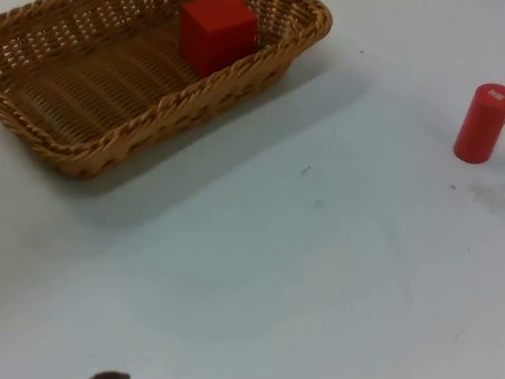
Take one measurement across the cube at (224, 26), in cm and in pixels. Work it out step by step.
Physical size ≈ 7.3 cm
Edges: (180, 47), (253, 13)
Size in pixels = √((253 − 180)² + (47 − 13)²) = 81 px
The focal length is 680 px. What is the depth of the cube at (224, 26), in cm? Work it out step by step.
Distance from the camera = focal length × physical size / size in pixels = 680 × 7.3 / 81 = 61.3 cm
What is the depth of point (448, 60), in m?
0.645
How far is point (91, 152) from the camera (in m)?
0.493
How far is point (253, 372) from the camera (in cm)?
43.2
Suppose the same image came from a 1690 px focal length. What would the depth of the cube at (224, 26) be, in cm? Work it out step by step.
Distance from the camera = focal length × physical size / size in pixels = 1690 × 7.3 / 81 = 152.3 cm
